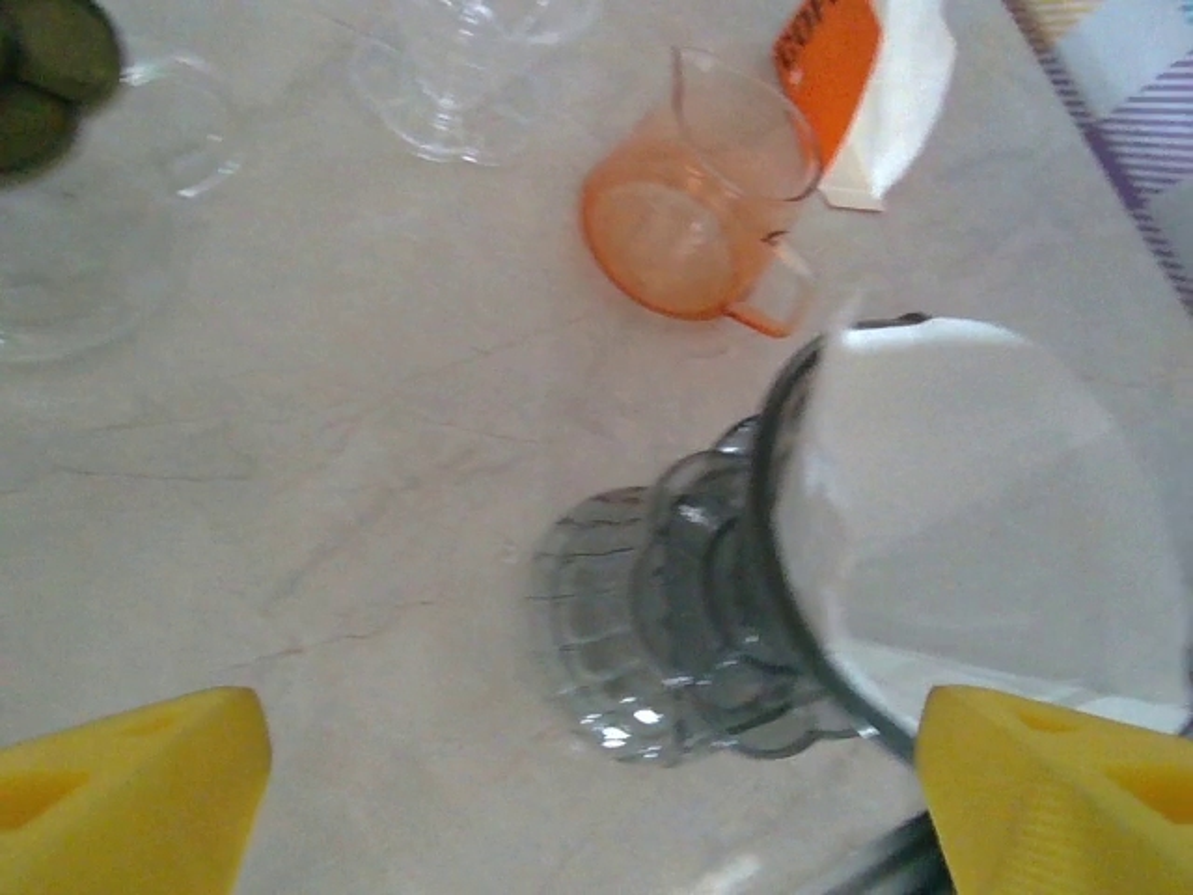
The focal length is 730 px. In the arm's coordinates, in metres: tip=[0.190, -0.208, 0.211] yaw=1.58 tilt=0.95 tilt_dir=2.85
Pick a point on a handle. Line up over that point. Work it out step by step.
Handle: pixel (780, 289)
Going straight down, the gripper lands at: (380, 766)
Offset right in the picture ≈ 0.193 m
Offset up in the picture ≈ 0.247 m
Picture right, in the arm's axes = (cos(yaw), sin(yaw)) = (cos(1.58), sin(1.58)) = (-0.009, 1.000)
Picture up, in the arm's axes = (-sin(yaw), cos(yaw)) = (-1.000, -0.009)
Move = offset right * picture right + offset up * picture up = 0.193 * (-0.009, 1.000) + 0.247 * (-1.000, -0.009) = (-0.249, 0.191) m
Goal = tip + move = (0.190, -0.208) + (-0.249, 0.191) = (-0.059, -0.017) m
Length of the move = sqrt((-0.249)^2 + 0.191^2) = 0.314 m
Lined up already (within 0.02 m)? 0.314 >= 0.02, so no
